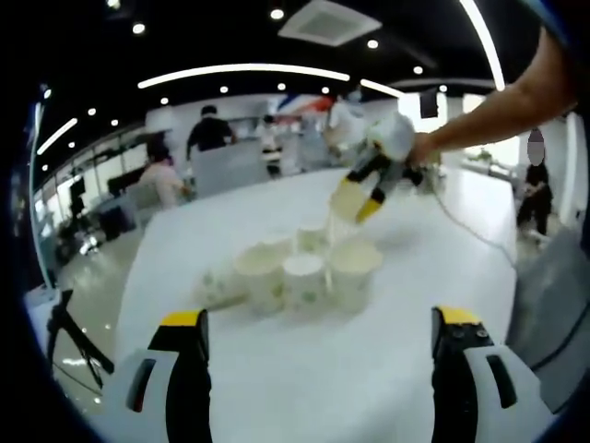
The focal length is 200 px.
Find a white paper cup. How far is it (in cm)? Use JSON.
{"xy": [304, 269], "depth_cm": 23.9}
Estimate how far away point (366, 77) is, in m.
3.944
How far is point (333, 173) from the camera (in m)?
1.264
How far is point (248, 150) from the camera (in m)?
1.066
